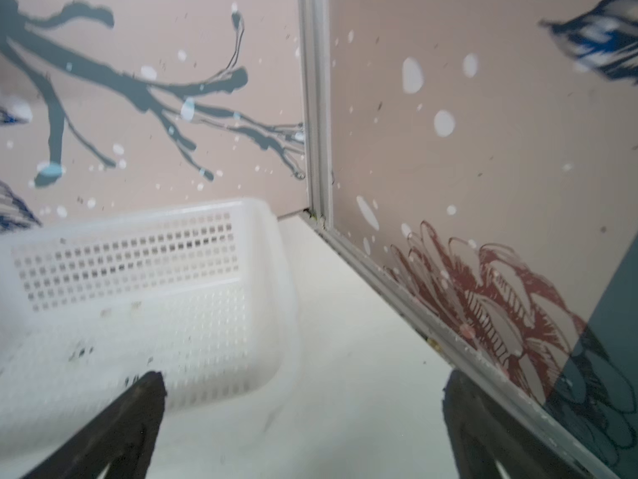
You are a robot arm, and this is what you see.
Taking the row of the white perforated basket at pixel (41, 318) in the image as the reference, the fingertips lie below it.
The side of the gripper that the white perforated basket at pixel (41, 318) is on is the left.
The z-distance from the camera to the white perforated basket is 35.2 cm.
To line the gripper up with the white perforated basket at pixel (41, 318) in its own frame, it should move 32.9 cm left and 16.8 cm down.
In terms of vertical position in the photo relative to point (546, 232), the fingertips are further down.
